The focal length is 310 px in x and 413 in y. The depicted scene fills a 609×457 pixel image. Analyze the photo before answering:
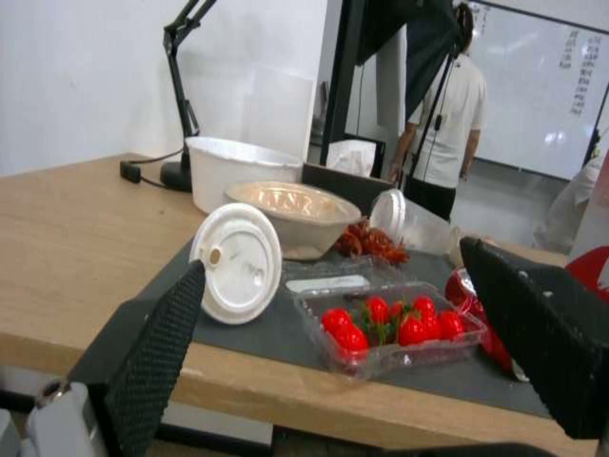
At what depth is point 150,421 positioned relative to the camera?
3.08 inches

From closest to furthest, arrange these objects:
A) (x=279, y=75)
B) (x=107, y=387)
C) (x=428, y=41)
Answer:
1. (x=107, y=387)
2. (x=279, y=75)
3. (x=428, y=41)

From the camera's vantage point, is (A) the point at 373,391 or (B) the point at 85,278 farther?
(B) the point at 85,278

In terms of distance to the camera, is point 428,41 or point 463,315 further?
point 428,41

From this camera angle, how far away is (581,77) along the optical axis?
2.326m

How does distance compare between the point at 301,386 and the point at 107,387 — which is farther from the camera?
the point at 301,386

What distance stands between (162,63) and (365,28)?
0.641 m

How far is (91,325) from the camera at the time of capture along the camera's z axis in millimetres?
252

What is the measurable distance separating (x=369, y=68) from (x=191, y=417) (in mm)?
2291

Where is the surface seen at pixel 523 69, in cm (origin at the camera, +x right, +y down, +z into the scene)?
(165.0, -94.2, 231.5)

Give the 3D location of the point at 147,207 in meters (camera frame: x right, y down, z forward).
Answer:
(-0.268, -0.033, 0.515)

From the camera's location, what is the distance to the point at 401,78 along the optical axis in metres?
1.207

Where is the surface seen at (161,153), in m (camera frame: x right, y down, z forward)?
(-0.394, -0.164, 0.830)

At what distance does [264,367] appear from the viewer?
0.254 meters

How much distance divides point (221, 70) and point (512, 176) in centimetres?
296.1

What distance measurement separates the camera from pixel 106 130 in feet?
2.669

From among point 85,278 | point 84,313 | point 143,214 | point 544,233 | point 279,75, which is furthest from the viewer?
point 544,233

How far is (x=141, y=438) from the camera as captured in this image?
0.244 ft

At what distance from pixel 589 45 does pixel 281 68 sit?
9.048 feet

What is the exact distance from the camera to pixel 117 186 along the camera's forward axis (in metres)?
0.567

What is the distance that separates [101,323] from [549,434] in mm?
379

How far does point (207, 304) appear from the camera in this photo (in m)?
0.271

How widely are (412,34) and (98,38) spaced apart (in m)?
1.084
